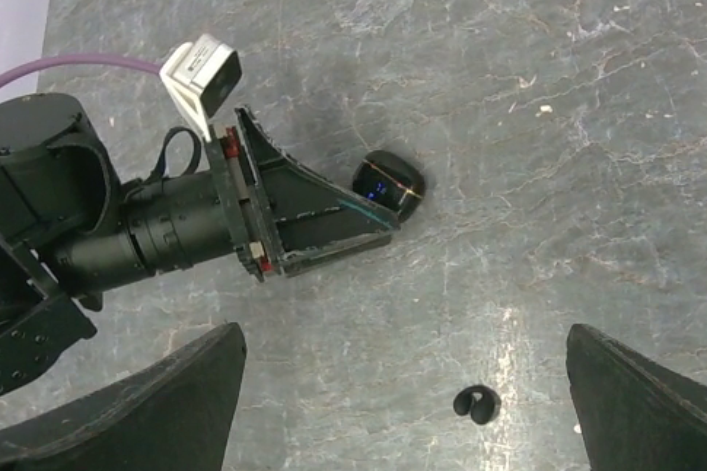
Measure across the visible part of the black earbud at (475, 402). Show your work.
Actual size ≈ 2.7 cm
Opposite edges: (459, 394), (495, 412)
Apparent size = √((495 − 459)² + (412 − 394)²) = 40 px
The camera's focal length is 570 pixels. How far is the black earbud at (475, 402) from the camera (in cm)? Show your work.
Distance = focal length × actual size / apparent size = 570 × 2.7 / 40 = 38.5 cm
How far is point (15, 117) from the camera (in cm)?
29.2
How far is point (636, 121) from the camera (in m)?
0.347
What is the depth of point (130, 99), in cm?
57.5
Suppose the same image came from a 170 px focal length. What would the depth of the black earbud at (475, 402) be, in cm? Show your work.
Distance = focal length × actual size / apparent size = 170 × 2.7 / 40 = 11.5 cm
